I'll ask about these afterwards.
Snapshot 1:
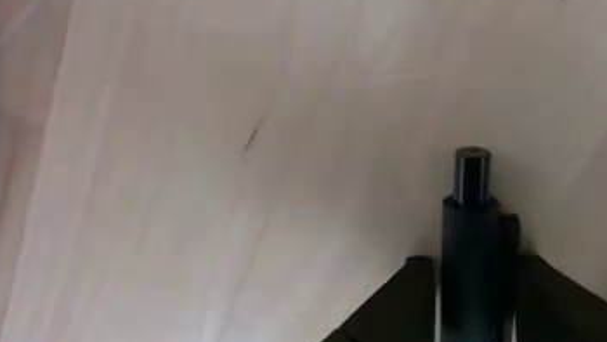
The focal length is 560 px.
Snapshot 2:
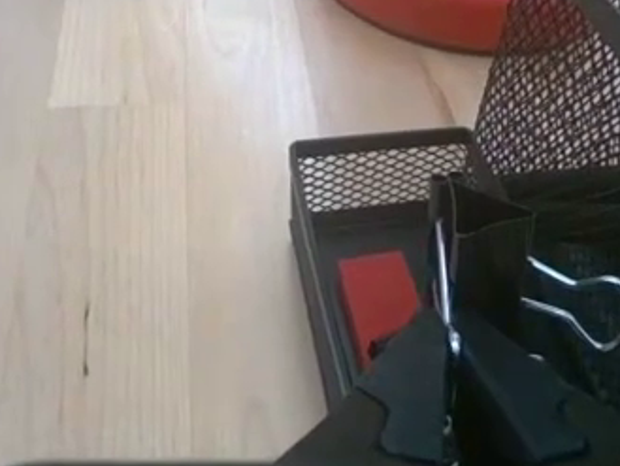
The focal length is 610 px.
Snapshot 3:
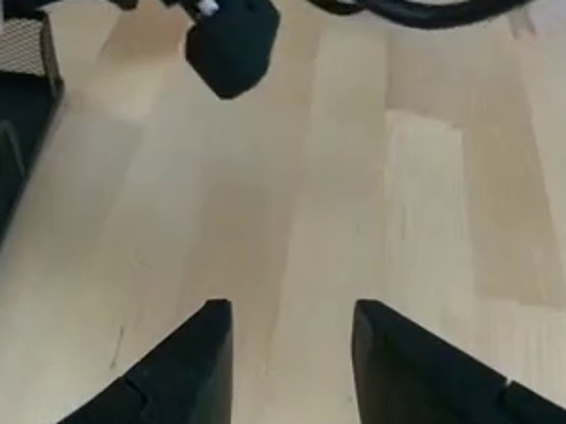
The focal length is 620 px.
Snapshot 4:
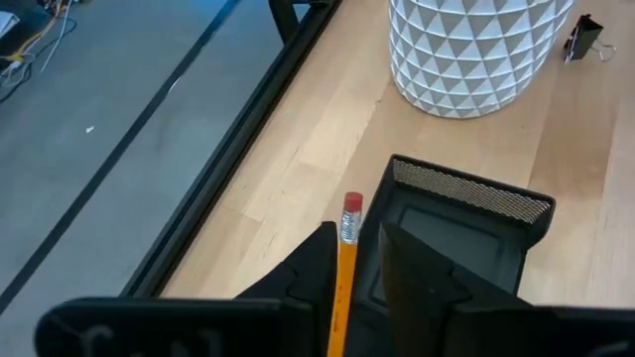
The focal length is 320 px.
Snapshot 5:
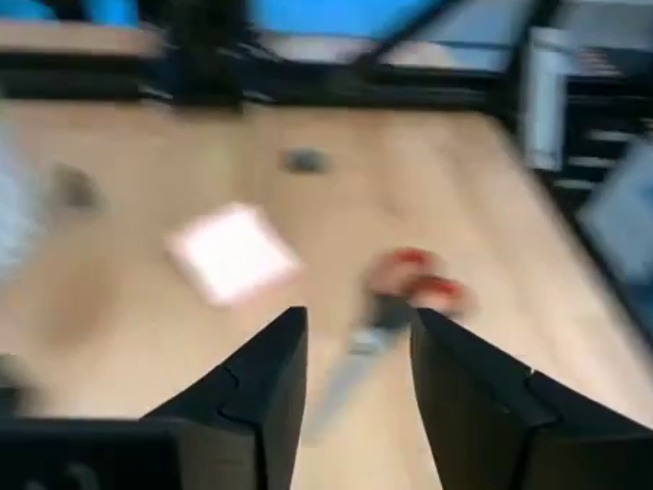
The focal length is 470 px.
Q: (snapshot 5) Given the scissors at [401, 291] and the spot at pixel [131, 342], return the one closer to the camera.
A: the spot at pixel [131, 342]
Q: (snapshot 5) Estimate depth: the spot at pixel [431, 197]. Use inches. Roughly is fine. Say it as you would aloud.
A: nineteen inches
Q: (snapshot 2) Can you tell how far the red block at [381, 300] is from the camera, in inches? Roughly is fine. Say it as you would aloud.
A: six inches
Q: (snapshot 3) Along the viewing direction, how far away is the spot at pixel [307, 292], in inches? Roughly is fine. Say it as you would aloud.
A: twelve inches
